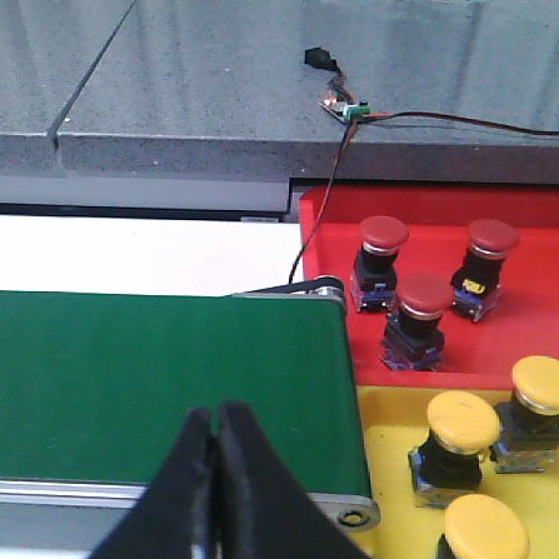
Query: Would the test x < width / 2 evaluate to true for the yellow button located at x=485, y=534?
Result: No
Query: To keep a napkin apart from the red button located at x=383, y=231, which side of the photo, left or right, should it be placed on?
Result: Left
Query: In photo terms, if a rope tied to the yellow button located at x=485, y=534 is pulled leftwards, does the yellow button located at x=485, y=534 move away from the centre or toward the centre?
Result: Toward the centre
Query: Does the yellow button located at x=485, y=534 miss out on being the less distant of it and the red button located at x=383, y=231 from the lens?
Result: No
